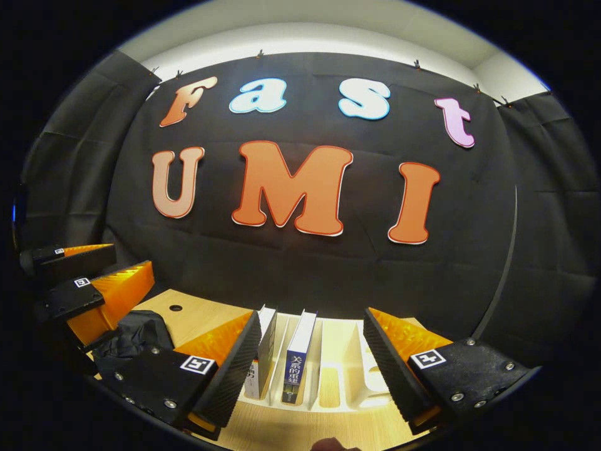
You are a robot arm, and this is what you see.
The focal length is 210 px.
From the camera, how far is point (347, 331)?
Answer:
0.395 m.
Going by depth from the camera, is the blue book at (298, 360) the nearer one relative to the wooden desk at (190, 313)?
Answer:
Yes.
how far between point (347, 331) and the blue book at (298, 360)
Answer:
0.220 m.
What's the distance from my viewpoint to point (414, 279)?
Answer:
0.589 m.
